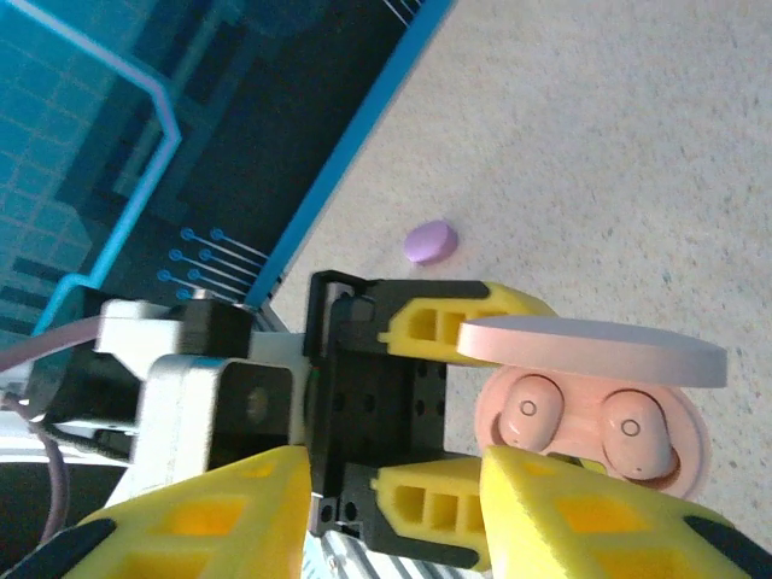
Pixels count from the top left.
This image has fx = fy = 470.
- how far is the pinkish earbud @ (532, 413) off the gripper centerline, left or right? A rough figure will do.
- Right: 0.04 meters.
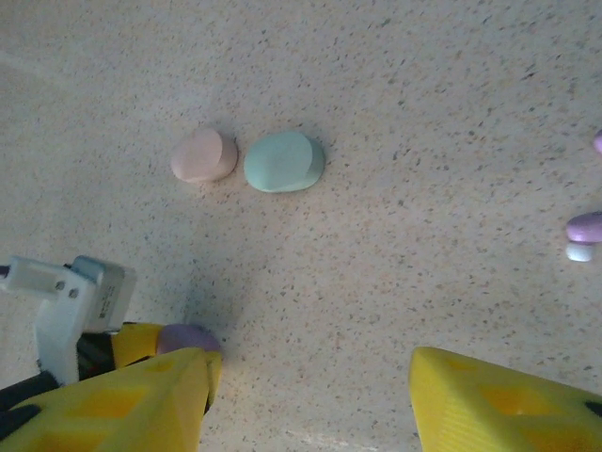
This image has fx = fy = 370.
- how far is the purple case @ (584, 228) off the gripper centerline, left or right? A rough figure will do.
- Right: 0.14 meters.
